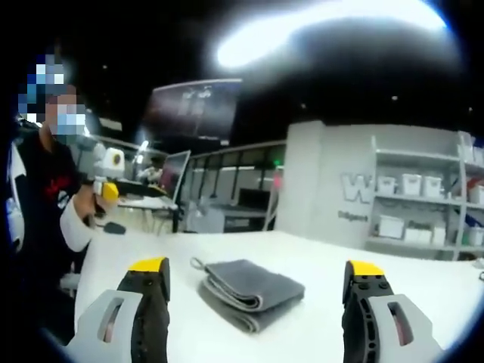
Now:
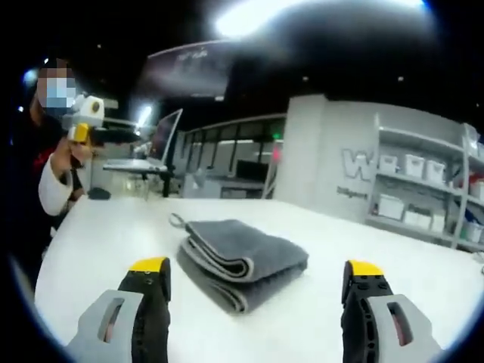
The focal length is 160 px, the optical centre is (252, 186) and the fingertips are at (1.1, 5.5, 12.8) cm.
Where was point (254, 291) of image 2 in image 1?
[263, 317]
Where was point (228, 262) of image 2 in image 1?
[243, 297]
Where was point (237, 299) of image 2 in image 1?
[250, 323]
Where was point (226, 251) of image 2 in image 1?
[241, 288]
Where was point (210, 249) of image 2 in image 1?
[228, 287]
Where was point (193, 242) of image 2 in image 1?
[213, 281]
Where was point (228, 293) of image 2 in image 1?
[244, 318]
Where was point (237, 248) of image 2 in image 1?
[249, 284]
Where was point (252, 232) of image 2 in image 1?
[260, 271]
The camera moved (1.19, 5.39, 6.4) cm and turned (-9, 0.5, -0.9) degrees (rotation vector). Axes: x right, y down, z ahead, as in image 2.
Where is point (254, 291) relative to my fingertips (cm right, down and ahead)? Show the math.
Match in image 1: (263, 317)
Lens distortion: too large to triangulate
Depth by eye ≈ 17.5 cm
Right of the camera ≈ 0.3 cm
Down from the camera ≈ 13.4 cm
Offset = (right, down, depth) - fingertips = (0.3, 13.4, 17.5) - (1.1, 5.5, 12.8) = (-0.8, 7.9, 4.7) cm
If I closed now, would that point be between the fingertips? no
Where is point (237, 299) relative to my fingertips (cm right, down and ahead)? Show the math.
Match in image 1: (250, 323)
Lens distortion: too large to triangulate
Depth by eye ≈ 15.9 cm
Right of the camera ≈ -1.8 cm
Down from the camera ≈ 13.8 cm
Offset = (right, down, depth) - fingertips = (-1.8, 13.8, 15.9) - (1.1, 5.5, 12.8) = (-2.9, 8.3, 3.1) cm
If I closed now, would that point be between the fingertips? no
